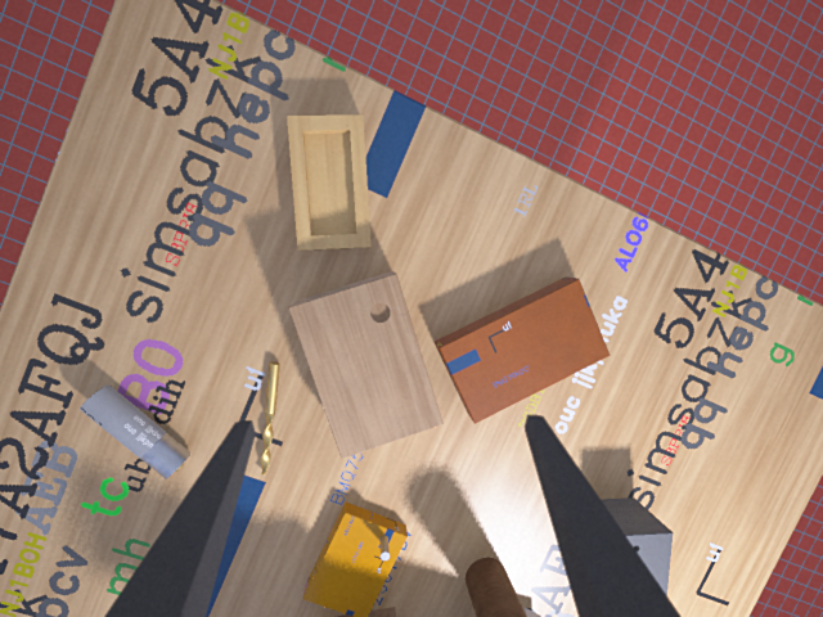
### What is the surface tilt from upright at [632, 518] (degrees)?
Approximately 0°

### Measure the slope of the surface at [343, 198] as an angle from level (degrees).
Approximately 0°

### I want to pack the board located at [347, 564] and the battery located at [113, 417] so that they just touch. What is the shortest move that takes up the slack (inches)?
Approximately 4.4 inches

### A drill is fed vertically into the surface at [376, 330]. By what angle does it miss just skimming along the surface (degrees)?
Approximately 90°

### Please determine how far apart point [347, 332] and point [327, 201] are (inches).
Approximately 3.5 inches

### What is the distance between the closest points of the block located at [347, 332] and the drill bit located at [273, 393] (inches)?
Approximately 1.0 inches

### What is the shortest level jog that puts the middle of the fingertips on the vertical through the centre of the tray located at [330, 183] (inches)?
Approximately 4.0 inches

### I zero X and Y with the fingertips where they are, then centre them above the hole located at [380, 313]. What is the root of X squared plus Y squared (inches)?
Approximately 0.7 inches

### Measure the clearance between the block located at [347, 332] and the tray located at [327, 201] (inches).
Approximately 0.8 inches

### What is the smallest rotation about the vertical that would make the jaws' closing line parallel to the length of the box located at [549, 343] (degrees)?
Approximately 25°

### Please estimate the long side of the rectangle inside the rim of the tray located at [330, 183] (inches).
Approximately 2.5 inches

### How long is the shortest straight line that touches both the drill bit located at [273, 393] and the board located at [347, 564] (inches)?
Approximately 2.4 inches

